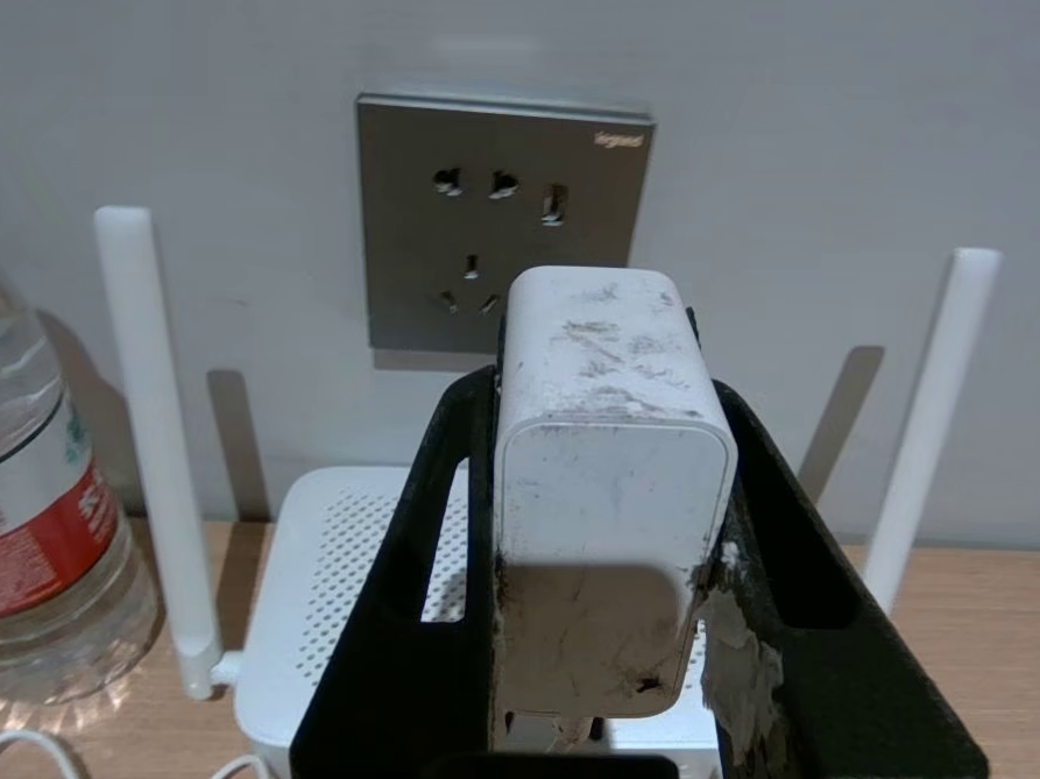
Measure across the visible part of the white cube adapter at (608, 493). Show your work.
True size ~ 3.1 cm
Edge pixels: (494, 486), (728, 502)
Apparent size = sqrt((728 - 494)**2 + (502 - 486)**2) = 235 px
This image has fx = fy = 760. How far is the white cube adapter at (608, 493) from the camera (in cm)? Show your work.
Distance from the camera = focal length * true size / apparent size = 760 * 3.1 / 235 = 10.0 cm
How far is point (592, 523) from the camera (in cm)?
10.4
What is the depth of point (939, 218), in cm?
25.2
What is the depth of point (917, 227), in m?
0.25
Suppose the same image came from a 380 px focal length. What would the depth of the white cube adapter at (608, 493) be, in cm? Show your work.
Distance from the camera = focal length * true size / apparent size = 380 * 3.1 / 235 = 5.0 cm
